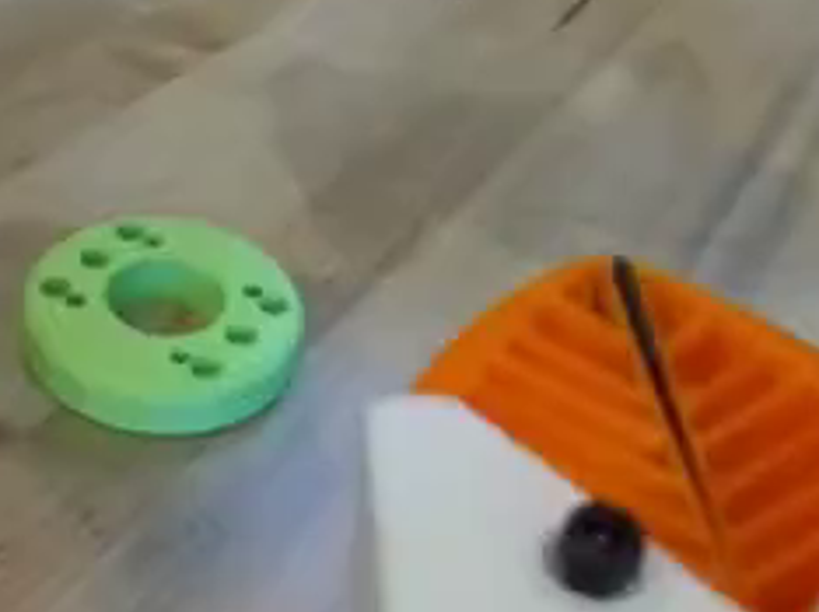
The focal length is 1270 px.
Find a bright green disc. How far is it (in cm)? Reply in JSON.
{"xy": [159, 299], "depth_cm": 42.1}
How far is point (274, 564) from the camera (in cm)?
35.2
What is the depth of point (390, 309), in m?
0.448
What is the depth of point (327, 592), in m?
0.347
